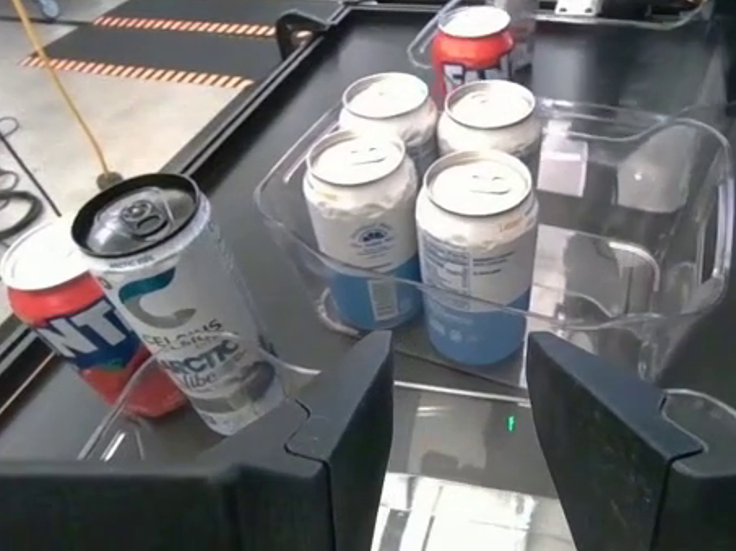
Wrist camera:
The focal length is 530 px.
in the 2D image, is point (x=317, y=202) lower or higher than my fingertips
Point (x=317, y=202) is higher in the 2D image.
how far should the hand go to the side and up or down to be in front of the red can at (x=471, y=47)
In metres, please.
That's 0.028 meters to the right and 0.073 meters up.
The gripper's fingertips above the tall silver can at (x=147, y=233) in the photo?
No.
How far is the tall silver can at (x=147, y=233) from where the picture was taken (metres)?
Its depth is about 0.220 meters.
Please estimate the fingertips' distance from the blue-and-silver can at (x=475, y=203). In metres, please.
Close to 0.161 meters.
